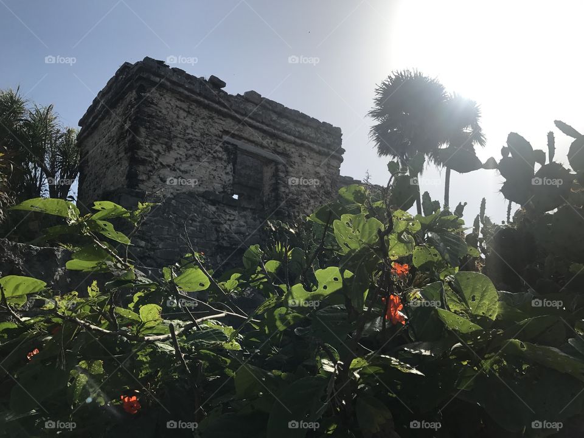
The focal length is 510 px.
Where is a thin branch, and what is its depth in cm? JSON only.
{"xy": [135, 336], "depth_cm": 129.9}
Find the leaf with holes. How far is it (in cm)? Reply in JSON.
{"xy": [192, 280], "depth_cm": 142.5}
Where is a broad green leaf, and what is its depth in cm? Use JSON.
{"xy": [49, 207], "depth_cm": 132.9}
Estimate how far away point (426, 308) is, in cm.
118.5
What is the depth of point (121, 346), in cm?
131.1
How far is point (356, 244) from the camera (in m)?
1.221
